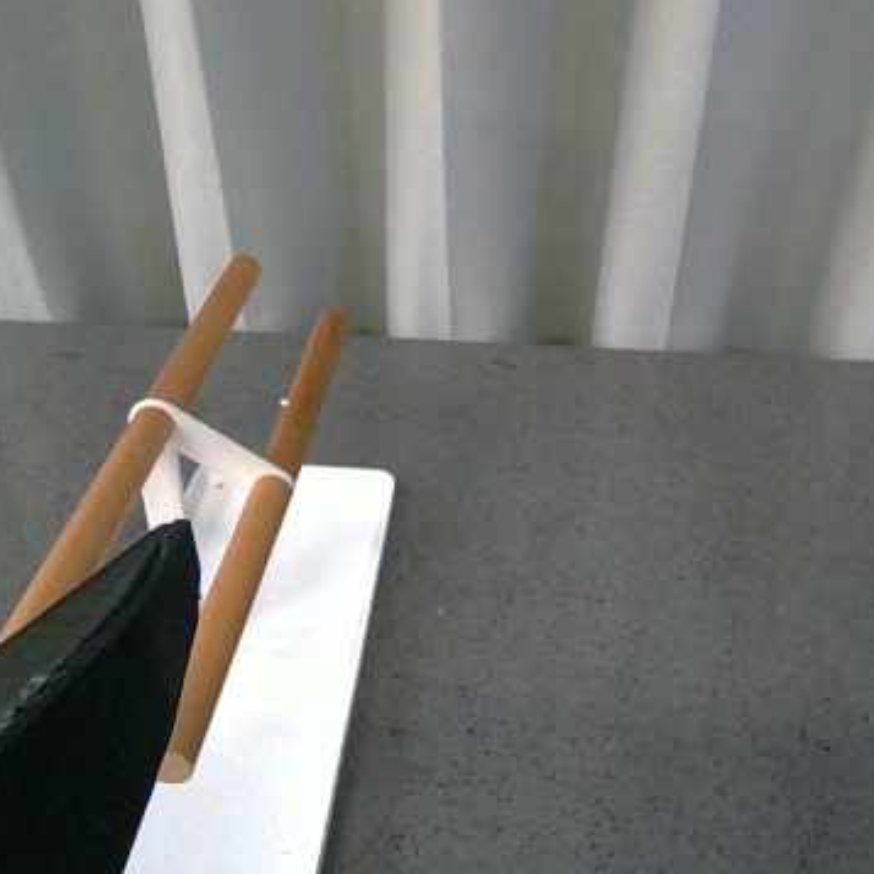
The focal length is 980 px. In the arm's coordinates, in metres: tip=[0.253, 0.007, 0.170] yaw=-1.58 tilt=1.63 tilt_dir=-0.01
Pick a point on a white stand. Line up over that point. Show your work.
White stand: at (265, 735)
Where the gripper would land: below the image
Error right in the image ≈ -0.097 m
Error up in the image ≈ 0.208 m
Image right, in the arm's axes = (cos(yaw), sin(yaw)) = (cos(-1.58), sin(-1.58)) = (-0.009, -1.000)
Image up, in the arm's axes = (-sin(yaw), cos(yaw)) = (1.000, -0.009)
Move = error right × image right + error up × image up = -0.097 × (-0.009, -1.000) + 0.208 × (1.000, -0.009) = (0.209, 0.095) m
Goal = tip + move = (0.253, 0.007) + (0.209, 0.095) = (0.462, 0.102) m
Distance to move = √(0.209² + 0.095²) = 0.230 m
Lined up before moving (within 0.02 m)? 0.230 ≥ 0.02, so no
